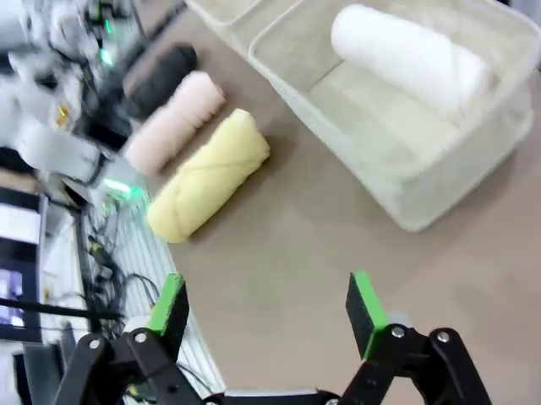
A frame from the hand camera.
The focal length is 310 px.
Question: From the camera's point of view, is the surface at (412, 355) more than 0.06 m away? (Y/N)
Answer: Y

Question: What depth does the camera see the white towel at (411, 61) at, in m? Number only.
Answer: 0.280

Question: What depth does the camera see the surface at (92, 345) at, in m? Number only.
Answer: 0.085

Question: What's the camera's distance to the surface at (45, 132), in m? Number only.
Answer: 0.635

